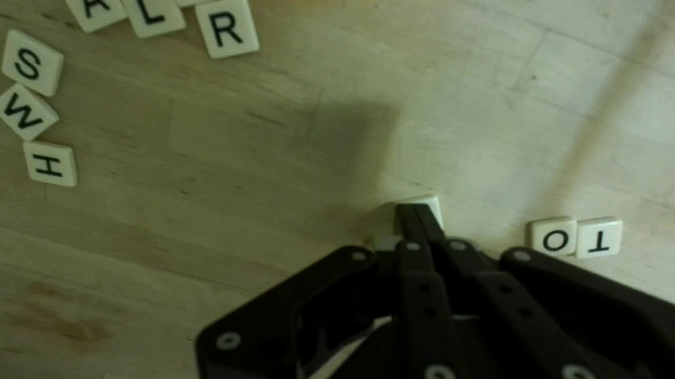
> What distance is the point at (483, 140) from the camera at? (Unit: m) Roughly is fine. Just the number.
0.16
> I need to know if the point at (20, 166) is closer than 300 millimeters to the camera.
yep
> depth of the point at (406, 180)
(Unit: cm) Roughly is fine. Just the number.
17
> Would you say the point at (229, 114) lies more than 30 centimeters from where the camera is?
nope
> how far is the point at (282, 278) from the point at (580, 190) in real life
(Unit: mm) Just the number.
144
